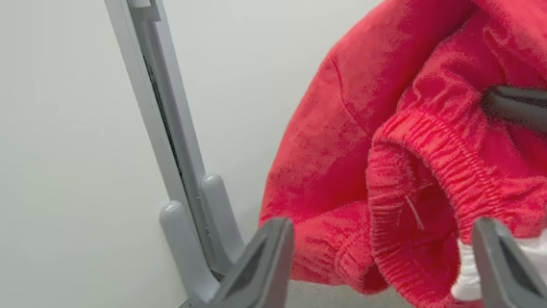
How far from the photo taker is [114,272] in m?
0.650

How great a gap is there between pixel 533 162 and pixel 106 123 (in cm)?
53.7

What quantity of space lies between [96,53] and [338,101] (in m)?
0.463

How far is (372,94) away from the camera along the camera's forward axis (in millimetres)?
177

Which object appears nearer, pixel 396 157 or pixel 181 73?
pixel 396 157

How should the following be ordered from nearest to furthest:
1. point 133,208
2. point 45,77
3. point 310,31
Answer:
point 45,77 < point 133,208 < point 310,31

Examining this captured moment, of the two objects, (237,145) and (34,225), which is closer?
(34,225)

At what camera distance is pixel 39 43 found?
545mm

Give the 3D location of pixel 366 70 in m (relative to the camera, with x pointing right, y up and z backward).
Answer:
(0.034, 0.031, -0.176)

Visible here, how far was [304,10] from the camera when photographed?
0.853 m

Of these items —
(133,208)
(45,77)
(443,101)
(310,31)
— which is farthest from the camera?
(310,31)

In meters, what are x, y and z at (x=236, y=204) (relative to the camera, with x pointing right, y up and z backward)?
(-0.059, -0.083, -0.810)

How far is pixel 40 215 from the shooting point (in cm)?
56.9

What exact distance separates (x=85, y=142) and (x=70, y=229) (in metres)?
0.100

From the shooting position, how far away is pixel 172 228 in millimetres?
702

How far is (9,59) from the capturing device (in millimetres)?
525

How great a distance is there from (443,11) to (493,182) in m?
0.060

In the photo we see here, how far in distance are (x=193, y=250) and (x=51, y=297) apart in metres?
0.198

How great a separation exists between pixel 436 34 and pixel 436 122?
0.102 ft

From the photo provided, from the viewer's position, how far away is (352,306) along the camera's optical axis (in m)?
0.406

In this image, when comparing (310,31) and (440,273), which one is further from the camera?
(310,31)

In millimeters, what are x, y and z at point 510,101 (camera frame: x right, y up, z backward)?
(81, 19, -152)

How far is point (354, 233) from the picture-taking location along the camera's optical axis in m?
0.189
